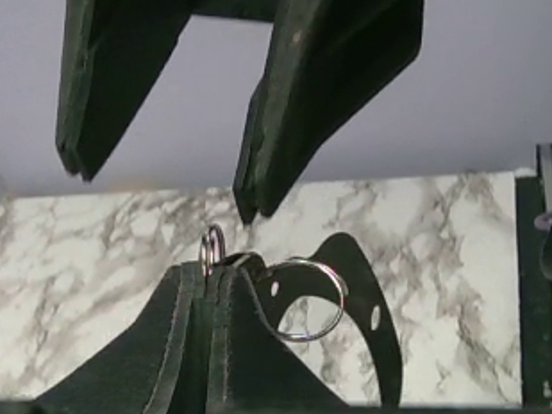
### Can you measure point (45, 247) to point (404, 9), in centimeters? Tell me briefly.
I'd say 77.0 centimetres.

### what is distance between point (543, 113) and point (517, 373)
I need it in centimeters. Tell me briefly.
About 33.3 centimetres, straight-line.

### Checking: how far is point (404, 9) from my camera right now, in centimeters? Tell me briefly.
The depth is 19.4 centimetres.

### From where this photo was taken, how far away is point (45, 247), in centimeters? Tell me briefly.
The depth is 88.2 centimetres.

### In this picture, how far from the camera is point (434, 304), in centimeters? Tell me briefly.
It's 65.2 centimetres away.

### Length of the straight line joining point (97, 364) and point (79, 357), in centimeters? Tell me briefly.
It's about 64.6 centimetres.

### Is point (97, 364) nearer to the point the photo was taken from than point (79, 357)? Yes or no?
yes

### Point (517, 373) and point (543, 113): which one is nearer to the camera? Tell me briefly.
Looks like point (517, 373).

